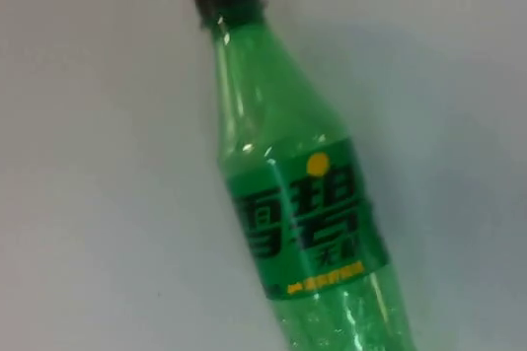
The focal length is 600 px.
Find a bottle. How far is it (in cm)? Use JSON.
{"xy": [286, 160], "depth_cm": 25.5}
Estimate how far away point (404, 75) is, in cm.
30.7
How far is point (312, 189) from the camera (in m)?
0.256
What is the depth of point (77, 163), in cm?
29.5
